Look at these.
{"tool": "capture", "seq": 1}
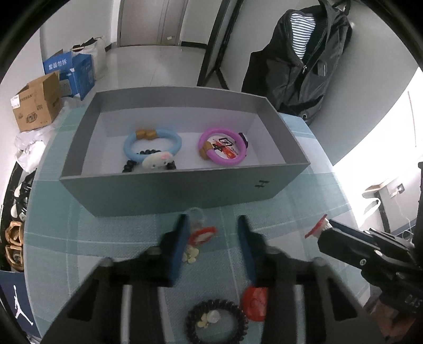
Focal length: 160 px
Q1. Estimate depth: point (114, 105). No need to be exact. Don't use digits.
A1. twelve centimetres

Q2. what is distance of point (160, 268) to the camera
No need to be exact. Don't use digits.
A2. seven centimetres

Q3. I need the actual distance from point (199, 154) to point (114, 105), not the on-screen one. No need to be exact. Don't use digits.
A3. ten centimetres

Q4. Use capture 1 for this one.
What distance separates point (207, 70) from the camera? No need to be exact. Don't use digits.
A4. eighty centimetres

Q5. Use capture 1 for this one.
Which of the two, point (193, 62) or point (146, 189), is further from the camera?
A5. point (193, 62)

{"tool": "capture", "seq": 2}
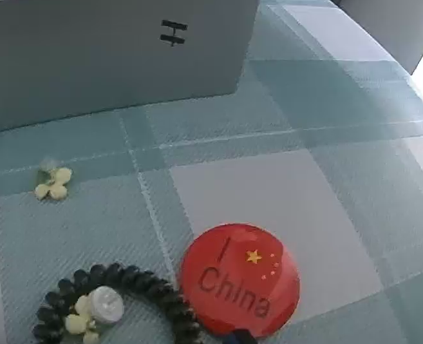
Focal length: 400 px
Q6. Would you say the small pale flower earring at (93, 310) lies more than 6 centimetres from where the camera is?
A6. yes

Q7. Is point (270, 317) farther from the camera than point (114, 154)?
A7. no

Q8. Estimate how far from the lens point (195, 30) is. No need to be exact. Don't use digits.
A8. sixteen centimetres

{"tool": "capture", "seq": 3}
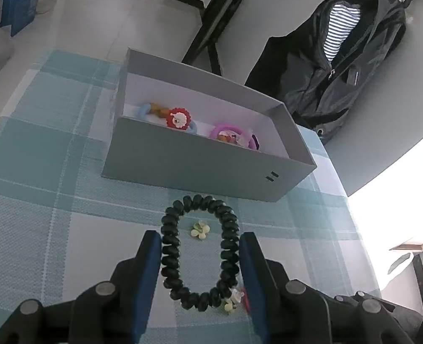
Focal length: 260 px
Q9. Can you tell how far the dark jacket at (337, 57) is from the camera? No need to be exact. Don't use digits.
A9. forty-three centimetres

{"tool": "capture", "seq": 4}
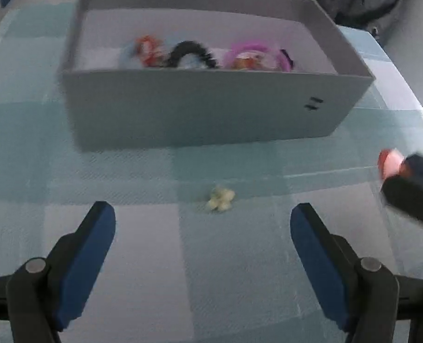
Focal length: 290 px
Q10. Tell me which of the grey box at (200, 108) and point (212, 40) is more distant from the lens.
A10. point (212, 40)

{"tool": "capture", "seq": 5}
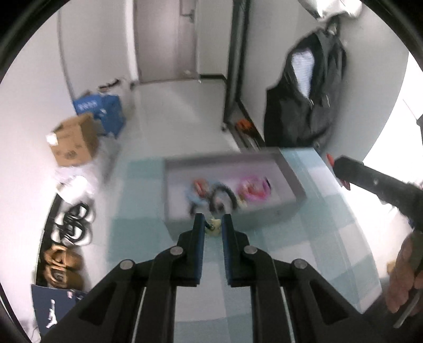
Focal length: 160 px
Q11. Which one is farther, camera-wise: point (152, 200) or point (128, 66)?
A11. point (128, 66)

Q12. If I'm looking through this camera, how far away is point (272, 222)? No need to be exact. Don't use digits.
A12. twenty-one centimetres

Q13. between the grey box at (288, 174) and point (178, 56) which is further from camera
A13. point (178, 56)

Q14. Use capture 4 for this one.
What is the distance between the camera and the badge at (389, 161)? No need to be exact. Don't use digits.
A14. thirteen centimetres

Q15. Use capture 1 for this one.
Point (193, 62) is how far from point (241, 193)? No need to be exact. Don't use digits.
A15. one hundred sixty-eight centimetres

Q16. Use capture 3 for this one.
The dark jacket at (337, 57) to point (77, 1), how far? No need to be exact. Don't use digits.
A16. one hundred fifty-five centimetres

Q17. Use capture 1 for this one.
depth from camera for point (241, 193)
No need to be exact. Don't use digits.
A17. thirteen centimetres

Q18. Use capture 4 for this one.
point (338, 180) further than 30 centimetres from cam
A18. no

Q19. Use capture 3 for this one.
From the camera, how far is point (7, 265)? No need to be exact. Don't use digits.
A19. eleven centimetres

